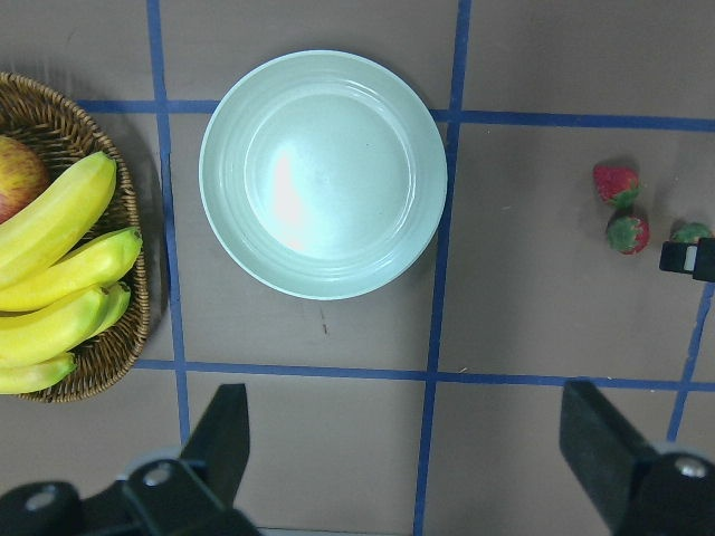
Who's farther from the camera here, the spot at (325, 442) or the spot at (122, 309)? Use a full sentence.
Of the spot at (325, 442) and the spot at (122, 309), the more distant from the viewpoint is the spot at (325, 442).
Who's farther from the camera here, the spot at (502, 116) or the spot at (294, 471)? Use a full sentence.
Of the spot at (502, 116) and the spot at (294, 471), the more distant from the viewpoint is the spot at (294, 471).
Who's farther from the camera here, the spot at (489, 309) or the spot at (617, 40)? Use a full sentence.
Of the spot at (489, 309) and the spot at (617, 40), the more distant from the viewpoint is the spot at (489, 309).
